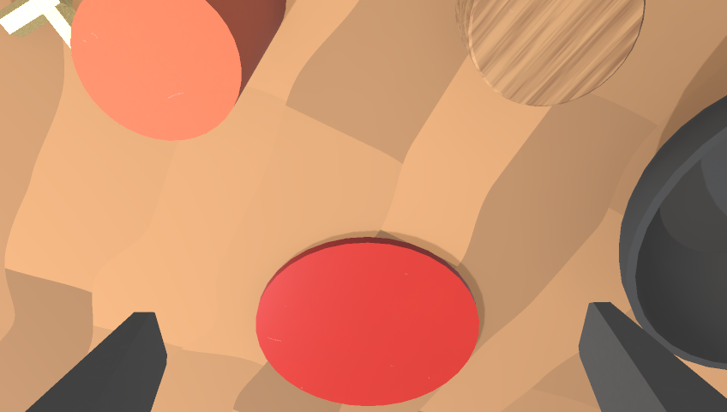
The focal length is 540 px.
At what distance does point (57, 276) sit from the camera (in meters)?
0.23

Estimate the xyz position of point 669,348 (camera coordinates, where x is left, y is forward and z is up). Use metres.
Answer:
(-0.109, 0.194, -0.051)

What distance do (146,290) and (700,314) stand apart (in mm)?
228

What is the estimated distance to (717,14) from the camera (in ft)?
0.57

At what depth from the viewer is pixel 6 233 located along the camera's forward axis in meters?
0.22

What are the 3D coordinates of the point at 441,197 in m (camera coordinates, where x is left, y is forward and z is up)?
(-0.030, 0.210, 0.003)

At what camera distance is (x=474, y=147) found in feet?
0.65

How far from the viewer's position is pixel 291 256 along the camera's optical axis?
0.739 feet

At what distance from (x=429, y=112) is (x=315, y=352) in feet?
0.41

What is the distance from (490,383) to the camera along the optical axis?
26.5 cm

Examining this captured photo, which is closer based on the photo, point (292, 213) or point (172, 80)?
point (172, 80)

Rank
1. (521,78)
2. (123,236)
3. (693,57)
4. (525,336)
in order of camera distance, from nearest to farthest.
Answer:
1. (521,78)
2. (693,57)
3. (123,236)
4. (525,336)

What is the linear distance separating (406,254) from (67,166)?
13.5cm

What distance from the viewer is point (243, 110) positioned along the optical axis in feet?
0.63

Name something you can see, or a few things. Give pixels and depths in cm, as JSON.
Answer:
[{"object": "coaster", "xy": [367, 321], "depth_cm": 23.9}, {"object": "cylinder", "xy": [171, 59], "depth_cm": 11.1}]

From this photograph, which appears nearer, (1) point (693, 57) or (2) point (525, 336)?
(1) point (693, 57)

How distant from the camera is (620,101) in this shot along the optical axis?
0.618ft

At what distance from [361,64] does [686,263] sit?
0.15 m
